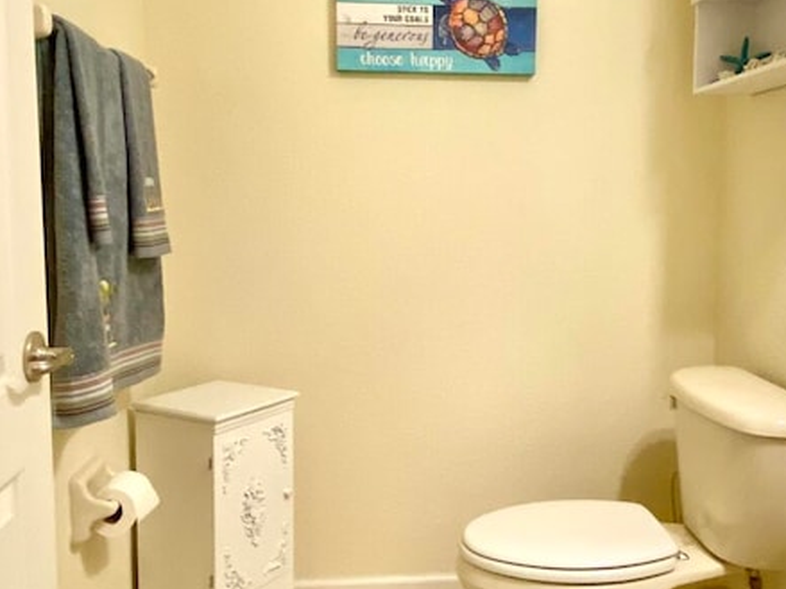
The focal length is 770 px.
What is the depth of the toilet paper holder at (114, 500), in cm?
140.9
